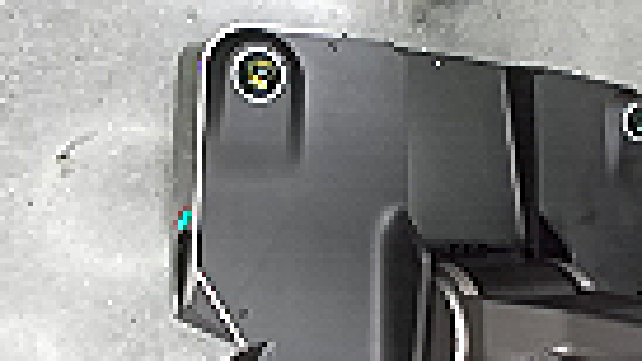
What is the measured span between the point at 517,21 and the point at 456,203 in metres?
0.569

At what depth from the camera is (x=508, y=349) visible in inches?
14.50

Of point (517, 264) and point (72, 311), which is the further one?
point (72, 311)

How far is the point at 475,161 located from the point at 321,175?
0.775 feet

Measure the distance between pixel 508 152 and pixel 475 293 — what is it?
0.832 ft

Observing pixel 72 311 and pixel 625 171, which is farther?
pixel 72 311

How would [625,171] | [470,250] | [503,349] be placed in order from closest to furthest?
[503,349] → [470,250] → [625,171]

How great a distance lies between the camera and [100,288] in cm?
69.1

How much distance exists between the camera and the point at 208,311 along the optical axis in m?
0.433

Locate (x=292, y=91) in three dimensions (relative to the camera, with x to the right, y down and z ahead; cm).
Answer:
(-2.9, -9.4, 44.9)

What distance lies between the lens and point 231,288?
0.422 meters

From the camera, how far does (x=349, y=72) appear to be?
1.552ft

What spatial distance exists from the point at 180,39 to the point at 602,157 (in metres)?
0.662

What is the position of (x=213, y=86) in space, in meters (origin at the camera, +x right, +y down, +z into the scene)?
(-0.107, -0.093, 0.424)

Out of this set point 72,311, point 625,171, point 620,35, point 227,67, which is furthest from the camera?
point 620,35

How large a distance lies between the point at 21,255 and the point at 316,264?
1.629 feet

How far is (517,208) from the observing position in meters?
0.572

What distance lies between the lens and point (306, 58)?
456mm

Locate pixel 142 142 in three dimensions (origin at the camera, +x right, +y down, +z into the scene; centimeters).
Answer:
(-28.5, -6.1, 68.9)

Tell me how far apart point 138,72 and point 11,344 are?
0.458 meters

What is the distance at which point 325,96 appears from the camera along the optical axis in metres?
0.463

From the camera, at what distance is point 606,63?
99.0cm
